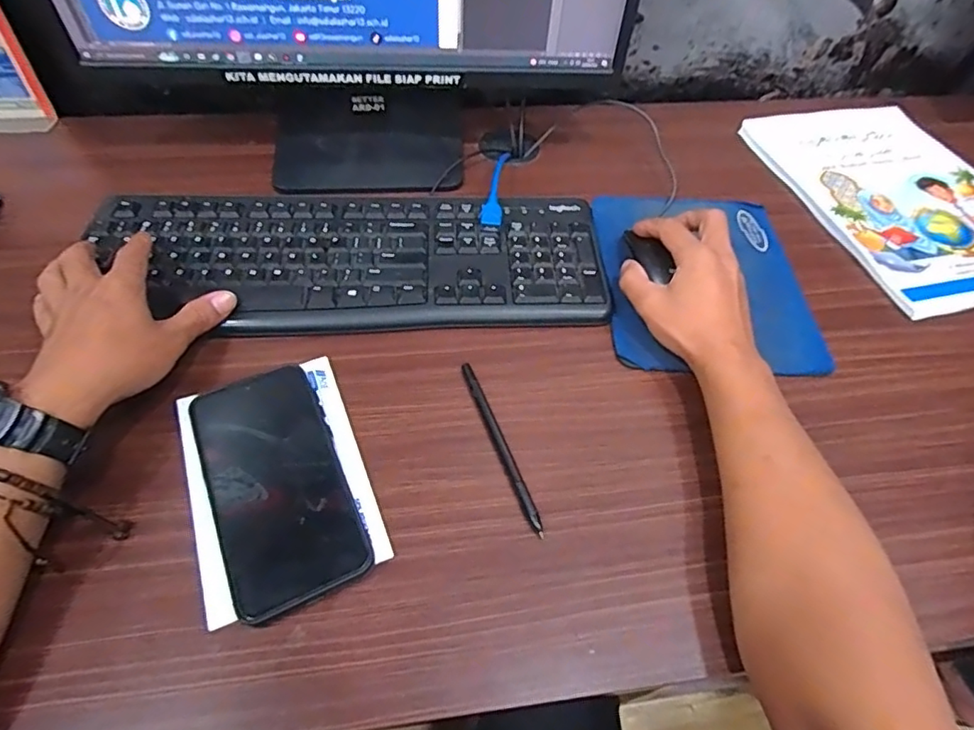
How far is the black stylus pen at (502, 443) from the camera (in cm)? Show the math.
Edge pixels: (463, 363), (542, 537)
Real size across the view ≈ 13.4 cm
Size in pixels = √((542 - 463)² + (537 - 363)²) = 191 px
Focal length ≈ 550 px
Depth = focal length × real size / size in pixels = 550 × 13.4 / 191 = 38.6 cm
